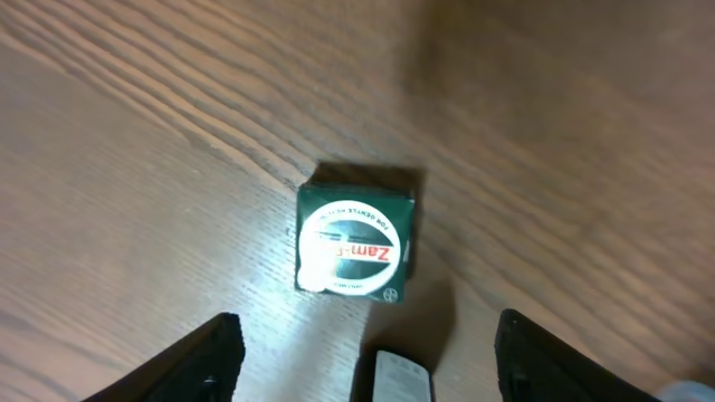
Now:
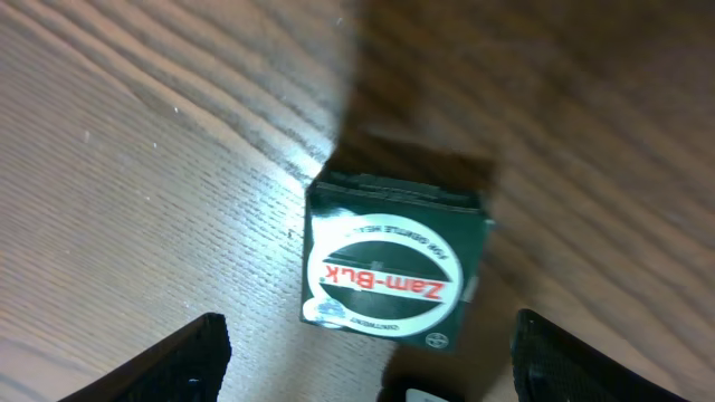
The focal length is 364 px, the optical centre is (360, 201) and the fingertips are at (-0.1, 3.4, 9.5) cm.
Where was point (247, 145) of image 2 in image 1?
[259, 168]
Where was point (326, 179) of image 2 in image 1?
[310, 183]
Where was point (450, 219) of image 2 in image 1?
[388, 201]
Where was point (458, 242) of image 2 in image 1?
[394, 216]
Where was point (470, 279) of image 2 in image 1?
[406, 244]
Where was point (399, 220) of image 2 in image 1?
[356, 204]
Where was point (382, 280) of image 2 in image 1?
[349, 249]
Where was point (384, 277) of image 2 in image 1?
[350, 246]
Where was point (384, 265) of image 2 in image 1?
[349, 236]
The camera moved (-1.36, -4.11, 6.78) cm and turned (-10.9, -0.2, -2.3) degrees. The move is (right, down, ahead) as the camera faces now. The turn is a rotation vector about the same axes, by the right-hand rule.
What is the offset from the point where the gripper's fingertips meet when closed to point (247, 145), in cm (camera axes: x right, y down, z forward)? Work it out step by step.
Same point in image 1: (259, 168)
Lens distortion: small
With the camera's turn undone = (259, 168) rotated by (10.9, 0.2, 2.3) degrees = (259, 92)
Shift in y = 92 - 145 = -53 px
Pixels from centre = 92 - 201 = -109 px
Depth = (focal length * move down - pixels from centre * move ahead) / shift = (364 * (-4.11) - (-109) * 6.78) / (-53) = (-1496.04 - (-739.02)) / (-53) = -757.02 / (-53) = 14.3 cm
Right of the camera = (x - centre x) * depth / focal length = (247 - 360) * 14.3 / 364 = -4.4 cm
Down from the camera = (y - centre y) * depth / focal length = (145 - 201) * 14.3 / 364 = -2.2 cm
From the fingertips = (right, down, depth) - fingertips = (-4.4, -2.2, 14.3) - (-0.1, 3.4, 9.5) = (-4.3, -5.6, 4.8) cm
Between the fingers? no
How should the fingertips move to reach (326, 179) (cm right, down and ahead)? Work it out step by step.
Same point in image 1: (310, 183)
Lens distortion: small
With the camera's turn undone = (310, 183) rotated by (10.9, 0.2, 2.3) degrees = (312, 110)
Shift in y = 110 - 179 = -69 px
Pixels from centre = 110 - 201 = -91 px
Depth = (focal length * move down - pixels from centre * move ahead) / shift = (364 * (-4.11) - (-91) * 6.78) / (-69) = (-1496.04 - (-616.98)) / (-69) = -879.06 / (-69) = 12.7 cm
Right of the camera = (x - centre x) * depth / focal length = (326 - 360) * 12.7 / 364 = -1.2 cm
Down from the camera = (y - centre y) * depth / focal length = (179 - 201) * 12.7 / 364 = -0.8 cm
From the fingertips = (right, down, depth) - fingertips = (-1.2, -0.8, 12.7) - (-0.1, 3.4, 9.5) = (-1.1, -4.2, 3.2) cm
Between the fingers? no
